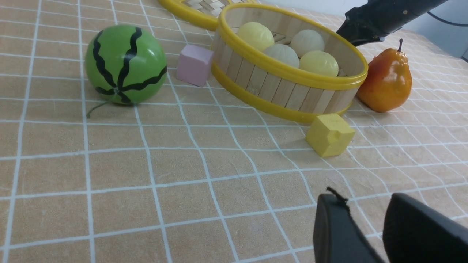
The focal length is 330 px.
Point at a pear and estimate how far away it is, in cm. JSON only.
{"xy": [387, 72], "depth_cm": 46.9}
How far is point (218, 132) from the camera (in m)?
0.35
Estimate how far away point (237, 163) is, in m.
0.32
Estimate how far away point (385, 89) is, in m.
0.47
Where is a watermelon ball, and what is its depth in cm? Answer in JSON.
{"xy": [124, 64], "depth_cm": 28.5}
